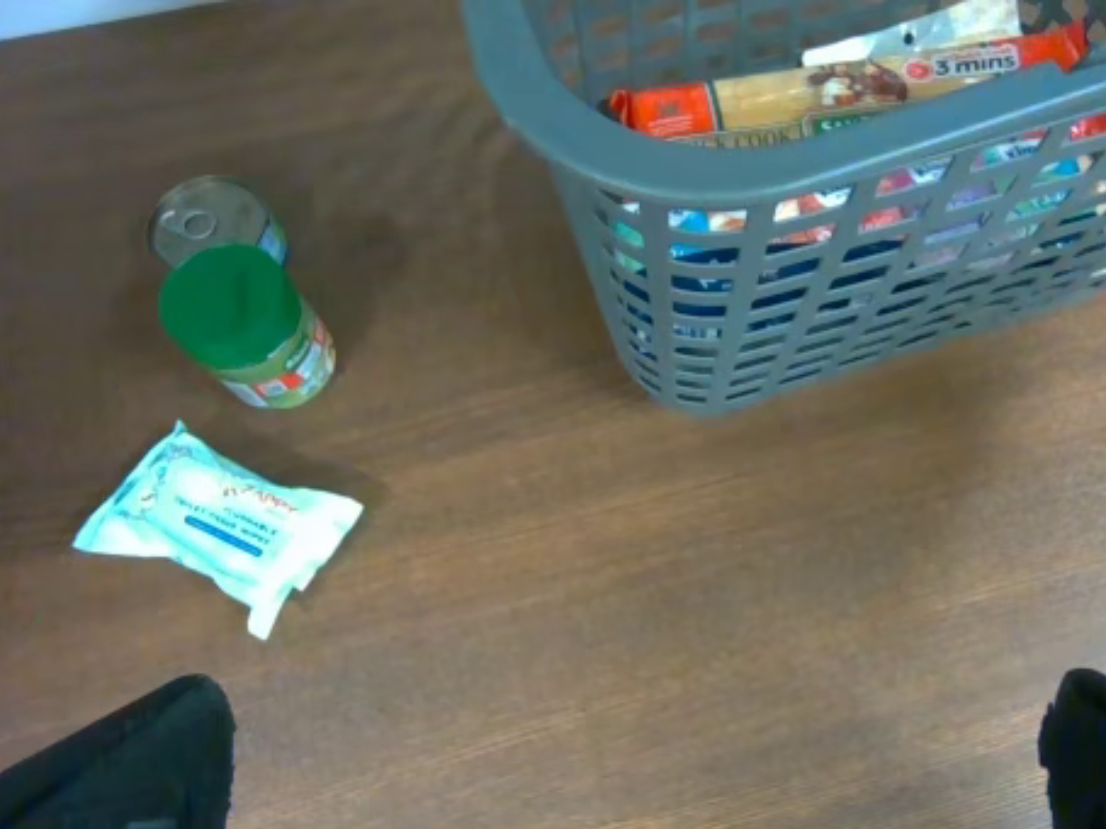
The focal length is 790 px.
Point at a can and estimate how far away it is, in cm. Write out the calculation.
Position in the image: (212, 215)
Edges: (148, 222), (275, 219)
Apparent span = sqrt((275 - 148)^2 + (222 - 219)^2) = 127 px
Physical span ≈ 7.7 cm
Distance from the camera = focal length * physical span / apparent span = 790 * 7.7 / 127 = 47.9 cm
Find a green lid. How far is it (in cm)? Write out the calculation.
Position in the image: (229, 295)
Edges: (188, 263), (275, 351)
Apparent span = sqrt((275 - 188)^2 + (351 - 263)^2) = 124 px
Physical span ≈ 6.7 cm
Distance from the camera = focal length * physical span / apparent span = 790 * 6.7 / 124 = 42.7 cm
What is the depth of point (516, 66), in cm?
22.0
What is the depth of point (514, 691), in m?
0.423
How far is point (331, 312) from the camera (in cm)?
50.8
